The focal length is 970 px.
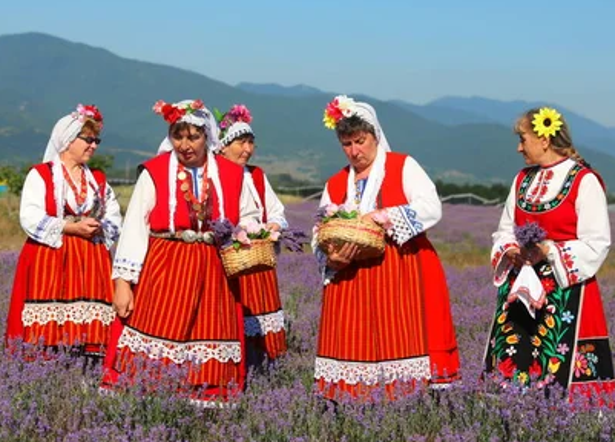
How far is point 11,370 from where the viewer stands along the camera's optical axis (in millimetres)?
4399

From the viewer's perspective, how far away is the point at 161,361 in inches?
182

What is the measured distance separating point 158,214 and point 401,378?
142 centimetres

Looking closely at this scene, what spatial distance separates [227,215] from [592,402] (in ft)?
6.37

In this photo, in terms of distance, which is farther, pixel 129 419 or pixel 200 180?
pixel 200 180

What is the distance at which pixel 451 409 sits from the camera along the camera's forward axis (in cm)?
422

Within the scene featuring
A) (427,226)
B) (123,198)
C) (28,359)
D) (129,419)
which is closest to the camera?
(129,419)

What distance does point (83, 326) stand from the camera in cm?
591

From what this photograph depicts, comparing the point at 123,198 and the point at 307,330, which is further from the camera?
the point at 123,198

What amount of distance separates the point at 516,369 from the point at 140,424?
5.88ft

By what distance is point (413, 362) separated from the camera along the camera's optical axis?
4.55m

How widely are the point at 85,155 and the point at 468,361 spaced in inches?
108

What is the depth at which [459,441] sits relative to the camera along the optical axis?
364 cm

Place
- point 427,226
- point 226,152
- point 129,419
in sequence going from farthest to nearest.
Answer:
point 226,152
point 427,226
point 129,419

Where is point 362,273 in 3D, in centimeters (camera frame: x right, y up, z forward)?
(26, -25, 462)

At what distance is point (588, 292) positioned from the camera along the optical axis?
4.54 meters

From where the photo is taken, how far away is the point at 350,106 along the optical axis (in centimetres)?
466

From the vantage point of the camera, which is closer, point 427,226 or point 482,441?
point 482,441

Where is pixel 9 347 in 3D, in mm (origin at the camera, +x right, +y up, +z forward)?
(-1675, -712, 5458)

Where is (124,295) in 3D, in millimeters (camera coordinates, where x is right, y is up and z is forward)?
(-899, -366, 4776)

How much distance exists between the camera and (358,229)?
4359 millimetres

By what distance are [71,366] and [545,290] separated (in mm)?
2591

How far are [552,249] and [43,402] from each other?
2.37 meters
